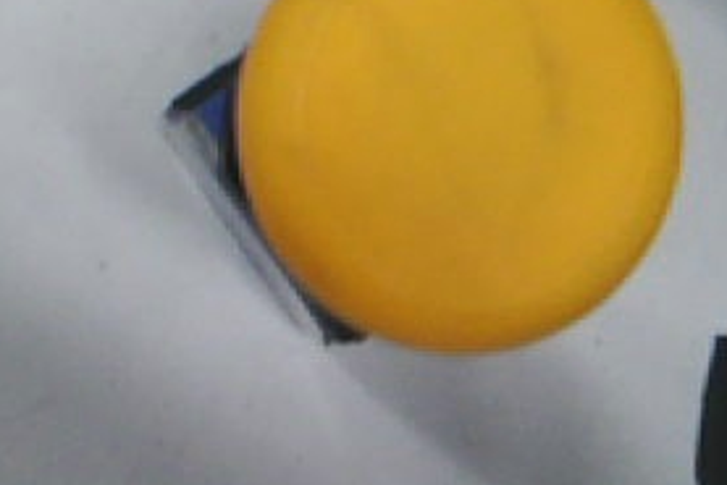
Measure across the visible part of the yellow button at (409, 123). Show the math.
Physical size ≈ 3.7 cm
Edge pixels: (237, 123), (678, 123)
Size in pixels = 678 - 237 = 441 px
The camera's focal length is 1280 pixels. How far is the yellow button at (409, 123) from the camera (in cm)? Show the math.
Depth = focal length × physical size / size in pixels = 1280 × 3.7 / 441 = 10.7 cm
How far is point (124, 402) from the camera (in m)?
0.175
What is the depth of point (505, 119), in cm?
10.7
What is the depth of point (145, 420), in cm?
17.5
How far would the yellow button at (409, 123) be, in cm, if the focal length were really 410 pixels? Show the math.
Depth = focal length × physical size / size in pixels = 410 × 3.7 / 441 = 3.4 cm
